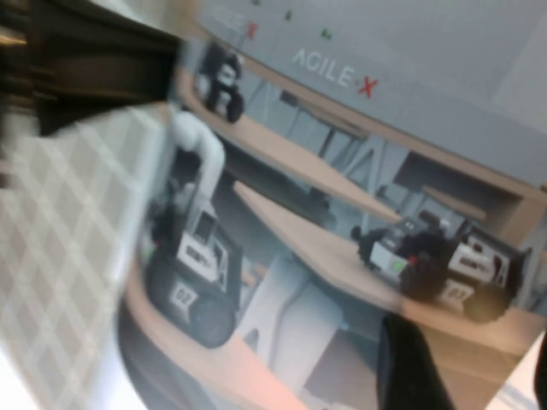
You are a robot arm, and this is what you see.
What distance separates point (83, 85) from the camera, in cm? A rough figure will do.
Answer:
21 cm
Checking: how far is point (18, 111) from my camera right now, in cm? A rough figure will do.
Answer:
20 cm
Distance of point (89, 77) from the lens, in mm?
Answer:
207 mm
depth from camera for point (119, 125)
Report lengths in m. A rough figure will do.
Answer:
0.29 m
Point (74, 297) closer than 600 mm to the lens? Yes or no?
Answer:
Yes
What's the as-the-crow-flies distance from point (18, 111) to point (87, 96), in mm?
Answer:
27 mm
